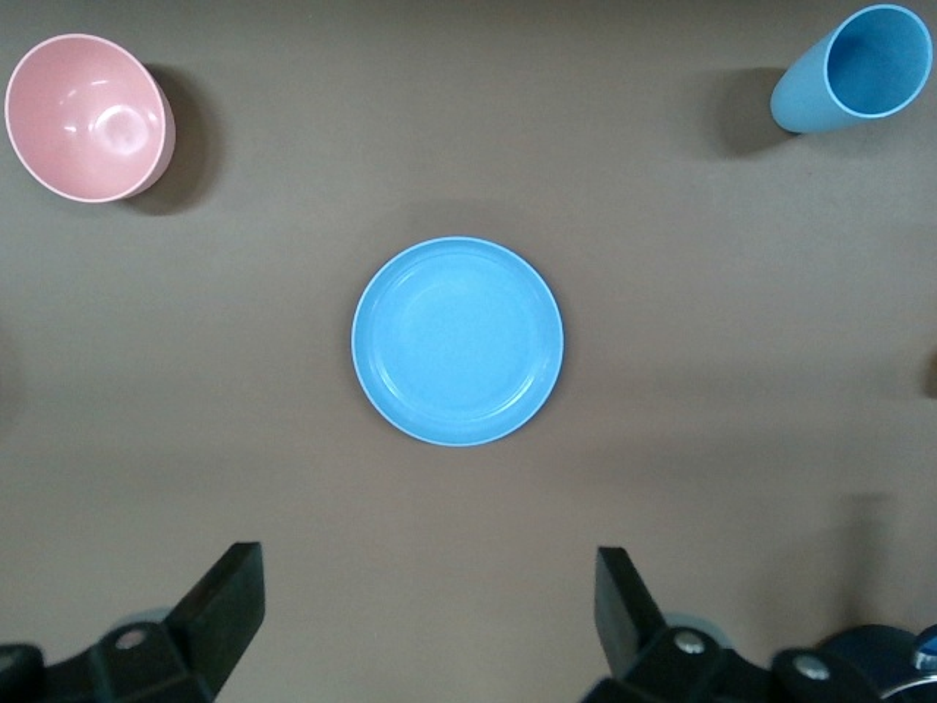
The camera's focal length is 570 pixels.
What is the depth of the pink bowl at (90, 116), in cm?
50.1
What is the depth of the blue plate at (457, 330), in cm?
54.3
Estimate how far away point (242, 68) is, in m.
0.516
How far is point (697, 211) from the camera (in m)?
0.531
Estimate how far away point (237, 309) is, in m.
0.551
